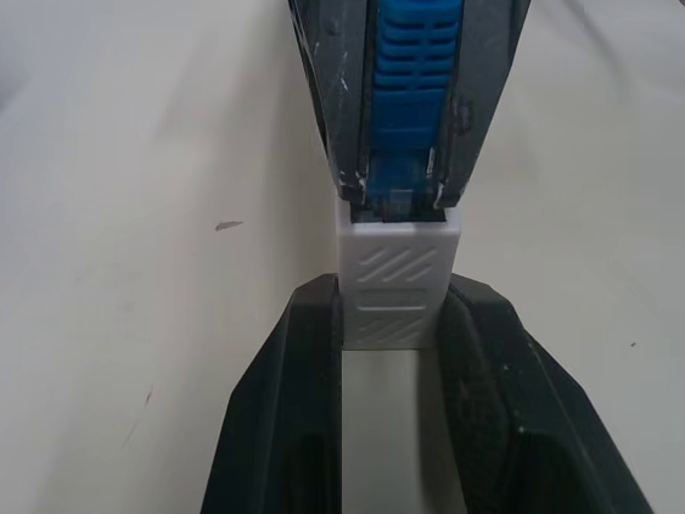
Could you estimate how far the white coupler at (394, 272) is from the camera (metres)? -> About 0.080 m.
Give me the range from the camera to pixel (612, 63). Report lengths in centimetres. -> About 20.0 cm.
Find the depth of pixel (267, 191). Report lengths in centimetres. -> About 15.2 cm.
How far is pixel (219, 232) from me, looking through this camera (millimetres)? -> About 140 mm.
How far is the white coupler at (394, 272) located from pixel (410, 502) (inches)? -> About 1.7 in.
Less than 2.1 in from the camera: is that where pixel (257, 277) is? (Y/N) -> N.
